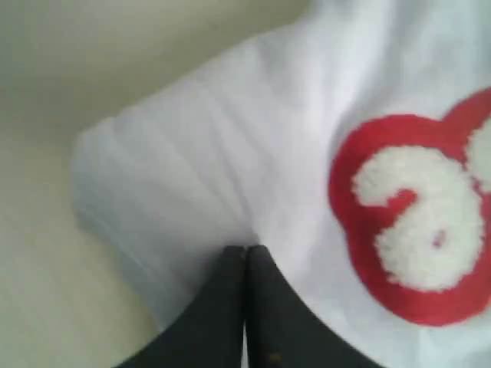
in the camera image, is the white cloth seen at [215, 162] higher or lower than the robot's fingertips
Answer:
Higher.
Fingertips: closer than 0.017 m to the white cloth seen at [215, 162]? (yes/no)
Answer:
No.
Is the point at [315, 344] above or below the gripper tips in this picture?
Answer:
Below.
